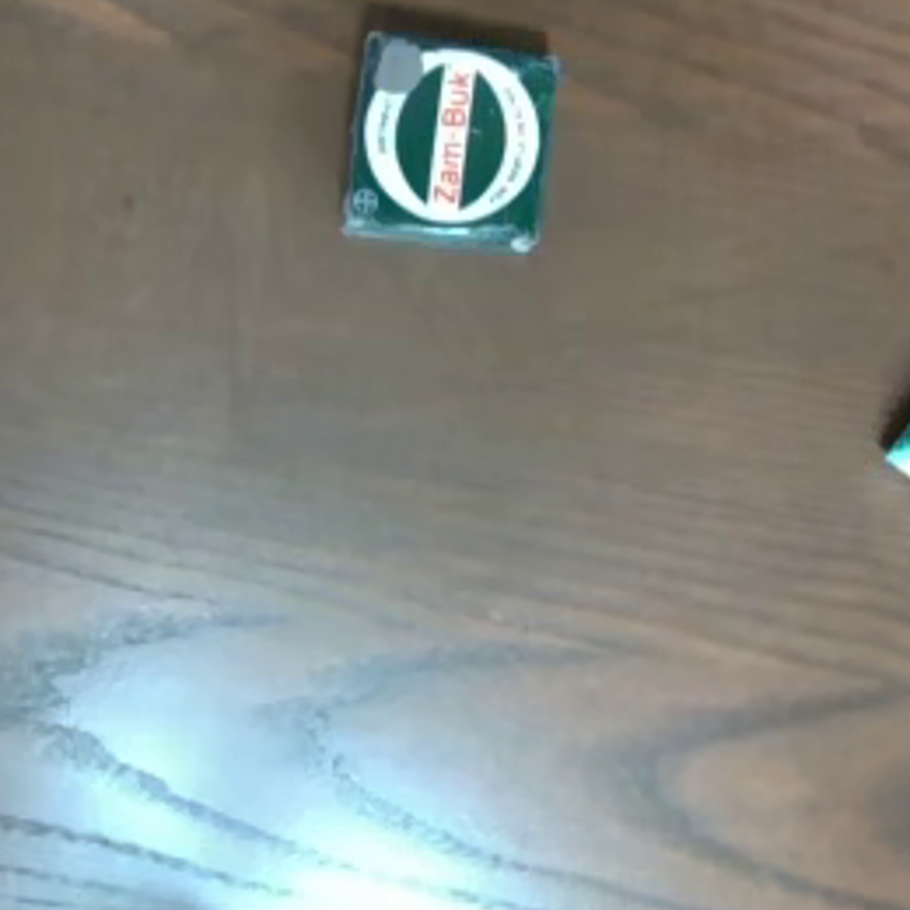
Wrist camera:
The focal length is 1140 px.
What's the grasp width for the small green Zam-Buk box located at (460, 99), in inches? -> 2.4
